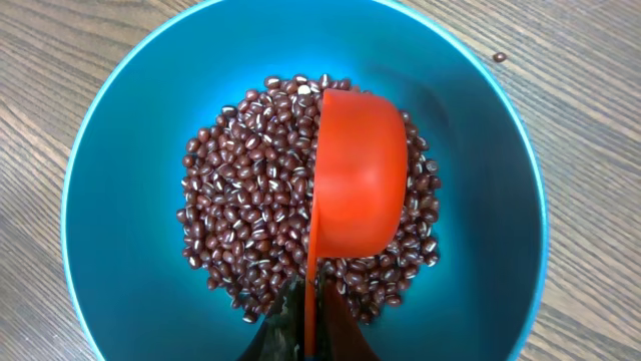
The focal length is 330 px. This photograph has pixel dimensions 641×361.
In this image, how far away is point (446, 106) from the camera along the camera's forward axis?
0.126 m

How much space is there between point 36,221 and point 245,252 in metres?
0.192

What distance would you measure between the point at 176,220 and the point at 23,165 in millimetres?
169

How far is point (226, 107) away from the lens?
0.533ft

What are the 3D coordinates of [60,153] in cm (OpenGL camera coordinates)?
(-18.8, 1.8, -23.5)

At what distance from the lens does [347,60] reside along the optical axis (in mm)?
143

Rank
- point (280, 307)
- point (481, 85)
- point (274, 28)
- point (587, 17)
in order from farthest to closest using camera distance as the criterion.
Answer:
point (587, 17) → point (274, 28) → point (481, 85) → point (280, 307)

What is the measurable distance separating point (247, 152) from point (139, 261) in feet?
0.225

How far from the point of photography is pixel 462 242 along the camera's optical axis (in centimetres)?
14.0

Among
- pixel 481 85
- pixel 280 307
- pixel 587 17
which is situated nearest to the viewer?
pixel 280 307

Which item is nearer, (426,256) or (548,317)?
(426,256)

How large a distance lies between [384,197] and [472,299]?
62 millimetres

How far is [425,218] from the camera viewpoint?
5.94 inches

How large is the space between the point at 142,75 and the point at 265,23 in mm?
51

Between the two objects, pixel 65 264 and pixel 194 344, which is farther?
pixel 194 344

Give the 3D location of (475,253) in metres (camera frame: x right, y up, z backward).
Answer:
(0.063, -0.030, -0.130)

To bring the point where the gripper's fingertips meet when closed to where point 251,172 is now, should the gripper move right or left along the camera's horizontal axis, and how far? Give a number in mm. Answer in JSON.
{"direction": "left", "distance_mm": 31}

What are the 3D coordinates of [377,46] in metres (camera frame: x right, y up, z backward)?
(0.023, 0.051, -0.124)

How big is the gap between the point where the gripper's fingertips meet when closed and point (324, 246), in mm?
16

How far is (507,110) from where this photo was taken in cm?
9.7

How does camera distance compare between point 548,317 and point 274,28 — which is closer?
point 274,28

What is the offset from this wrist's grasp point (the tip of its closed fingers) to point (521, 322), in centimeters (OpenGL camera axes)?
(6.2, -0.9, -0.3)

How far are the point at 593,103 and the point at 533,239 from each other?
14.4 cm

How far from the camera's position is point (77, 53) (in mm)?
233

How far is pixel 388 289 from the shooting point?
159 millimetres

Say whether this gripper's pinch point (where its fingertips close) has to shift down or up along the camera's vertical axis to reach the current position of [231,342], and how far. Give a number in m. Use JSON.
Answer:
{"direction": "down", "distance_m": 0.044}

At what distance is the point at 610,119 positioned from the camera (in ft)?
0.611
